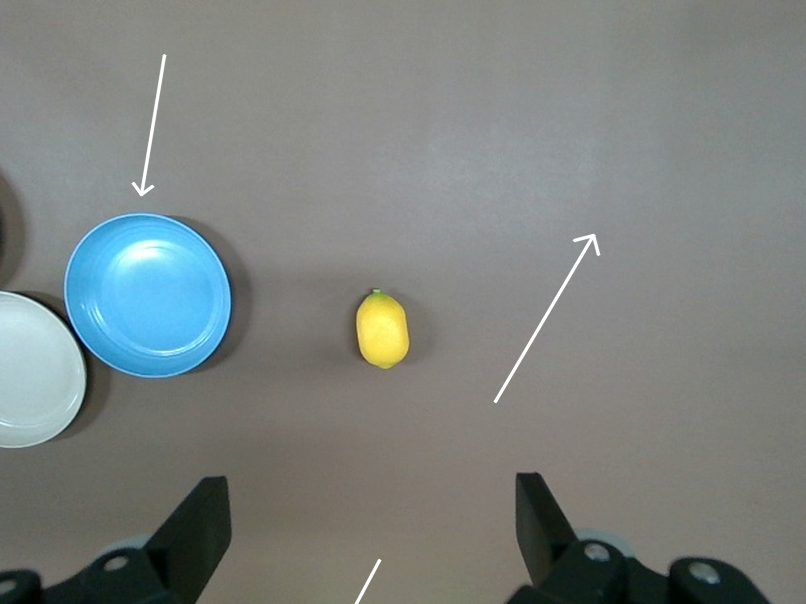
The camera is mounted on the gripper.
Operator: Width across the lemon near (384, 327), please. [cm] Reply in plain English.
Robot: Side to side, the width of the lemon near (384, 327) is about 6.1 cm.
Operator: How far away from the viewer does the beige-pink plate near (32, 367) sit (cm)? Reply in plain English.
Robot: The estimated depth of the beige-pink plate near (32, 367) from the camera is 60.7 cm.
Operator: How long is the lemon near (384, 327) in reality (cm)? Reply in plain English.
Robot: End to end, the lemon near (384, 327) spans about 9.4 cm.
